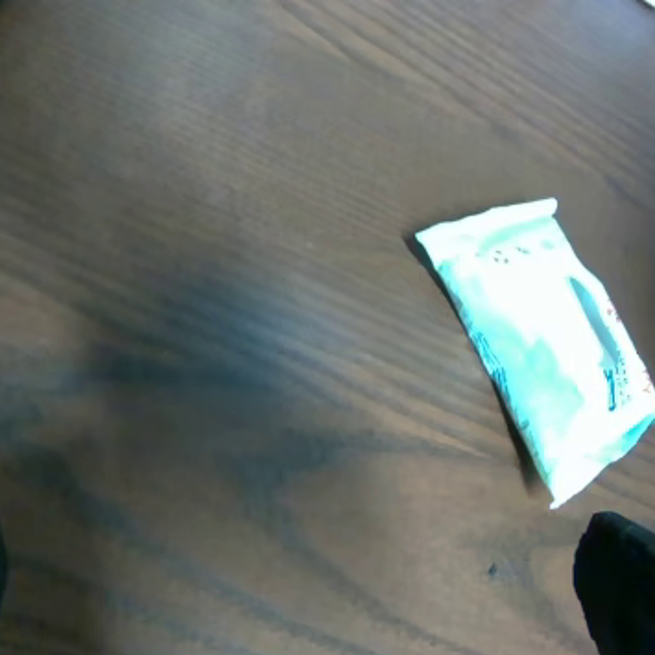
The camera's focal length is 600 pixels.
**How wide does the hand have to open to take the white wipes pack?**
Around 2.3 inches across.

**Sanity check: how long is the white wipes pack really?**
4.7 inches, roughly.

